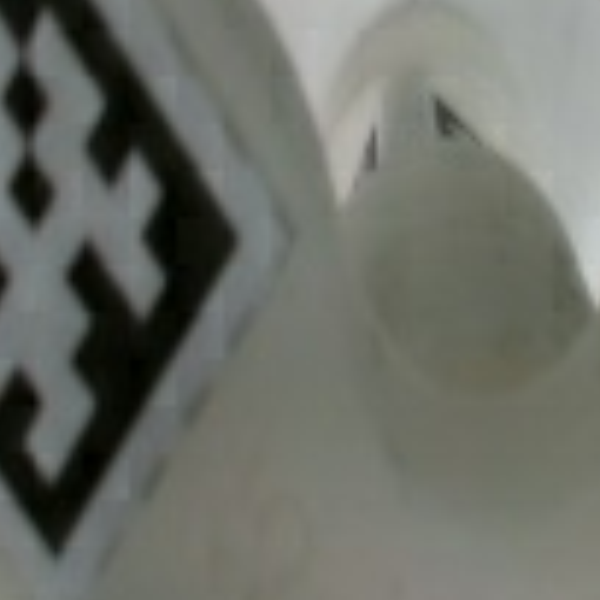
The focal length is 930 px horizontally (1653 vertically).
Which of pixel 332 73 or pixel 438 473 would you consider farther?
pixel 332 73

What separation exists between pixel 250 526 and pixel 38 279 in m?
0.017

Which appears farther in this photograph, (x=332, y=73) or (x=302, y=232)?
(x=332, y=73)

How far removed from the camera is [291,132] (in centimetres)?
6.4

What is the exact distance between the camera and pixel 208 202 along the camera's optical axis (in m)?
0.062

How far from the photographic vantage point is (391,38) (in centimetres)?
16.0

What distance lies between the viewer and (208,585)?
0.227 ft

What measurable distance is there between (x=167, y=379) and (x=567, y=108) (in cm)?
12.2

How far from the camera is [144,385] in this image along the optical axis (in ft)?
0.214

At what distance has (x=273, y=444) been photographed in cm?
6.6

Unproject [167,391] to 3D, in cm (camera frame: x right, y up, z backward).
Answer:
(-0.9, -0.3, -6.5)

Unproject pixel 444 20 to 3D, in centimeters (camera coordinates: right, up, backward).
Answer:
(2.5, 2.8, -16.2)

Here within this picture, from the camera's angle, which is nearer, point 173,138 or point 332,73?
point 173,138

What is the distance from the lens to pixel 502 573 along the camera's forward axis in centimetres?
6.8

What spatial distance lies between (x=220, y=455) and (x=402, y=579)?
1.4 cm

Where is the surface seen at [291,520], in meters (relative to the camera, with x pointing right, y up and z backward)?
(-0.001, -0.009, -0.068)

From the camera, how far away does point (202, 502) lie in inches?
2.66

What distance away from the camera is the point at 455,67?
0.141 meters

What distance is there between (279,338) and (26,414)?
1.7cm
